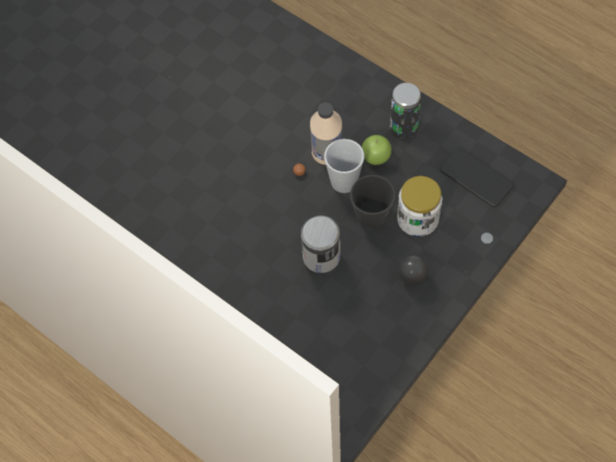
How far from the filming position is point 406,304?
82.62 inches

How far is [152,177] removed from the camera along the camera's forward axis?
2.25 metres

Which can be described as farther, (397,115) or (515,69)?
(515,69)

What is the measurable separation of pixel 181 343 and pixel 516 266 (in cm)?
137.1

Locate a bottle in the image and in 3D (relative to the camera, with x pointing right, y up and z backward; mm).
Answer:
(324, 130), at (33, 199, -2142)

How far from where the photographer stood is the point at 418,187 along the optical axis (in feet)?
6.86

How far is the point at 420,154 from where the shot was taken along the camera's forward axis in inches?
88.67

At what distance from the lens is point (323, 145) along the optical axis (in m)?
2.18

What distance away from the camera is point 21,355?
2872mm

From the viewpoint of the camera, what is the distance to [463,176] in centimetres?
221.5

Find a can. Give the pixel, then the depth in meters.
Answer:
(320,244), 2.041 meters

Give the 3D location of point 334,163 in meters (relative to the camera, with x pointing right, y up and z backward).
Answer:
(0.054, 0.138, -2.206)

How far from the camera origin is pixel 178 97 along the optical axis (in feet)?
7.67

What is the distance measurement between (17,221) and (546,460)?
1469mm

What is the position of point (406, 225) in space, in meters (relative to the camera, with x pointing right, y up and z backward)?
(0.195, 0.010, -2.139)

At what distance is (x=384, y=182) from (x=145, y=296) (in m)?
0.62

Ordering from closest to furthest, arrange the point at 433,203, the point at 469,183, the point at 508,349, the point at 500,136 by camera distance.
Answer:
the point at 433,203
the point at 469,183
the point at 508,349
the point at 500,136

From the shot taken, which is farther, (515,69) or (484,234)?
(515,69)

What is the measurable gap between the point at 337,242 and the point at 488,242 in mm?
318
